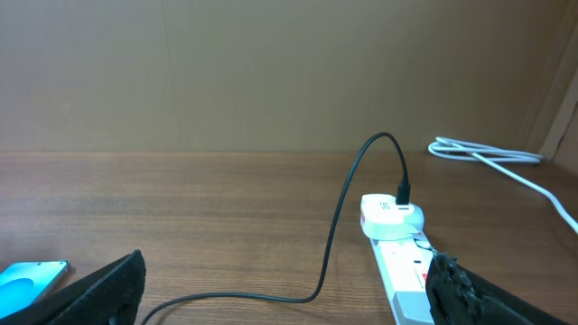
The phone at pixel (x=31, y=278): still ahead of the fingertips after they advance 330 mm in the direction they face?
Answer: no
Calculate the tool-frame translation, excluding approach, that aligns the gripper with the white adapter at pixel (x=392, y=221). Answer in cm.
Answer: right 11.8 cm / down 12.7 cm
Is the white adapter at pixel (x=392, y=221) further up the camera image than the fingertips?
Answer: yes
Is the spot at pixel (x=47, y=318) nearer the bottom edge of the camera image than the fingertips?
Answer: yes
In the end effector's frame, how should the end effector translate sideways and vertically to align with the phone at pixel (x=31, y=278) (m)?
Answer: left 0.273 m / down 0.171 m
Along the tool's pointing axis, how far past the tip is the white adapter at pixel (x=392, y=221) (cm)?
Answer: 20.0 cm
